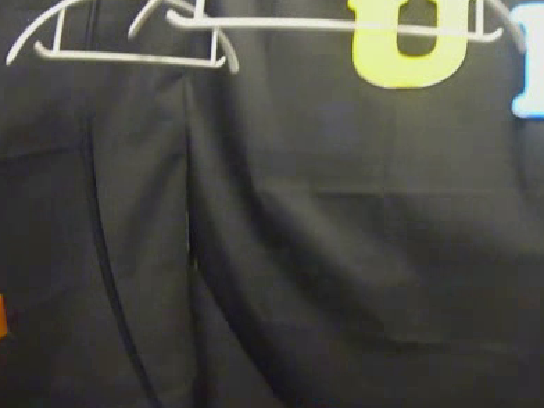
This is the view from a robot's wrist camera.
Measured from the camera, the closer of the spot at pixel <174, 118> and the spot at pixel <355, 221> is the spot at pixel <355, 221>.
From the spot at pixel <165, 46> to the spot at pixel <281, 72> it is 0.413 metres.
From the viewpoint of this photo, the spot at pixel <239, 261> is 1.219 metres away.
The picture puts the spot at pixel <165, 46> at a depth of 1.282 metres.
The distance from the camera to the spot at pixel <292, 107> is 1.139 metres.
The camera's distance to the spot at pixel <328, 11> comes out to 1.115 metres.
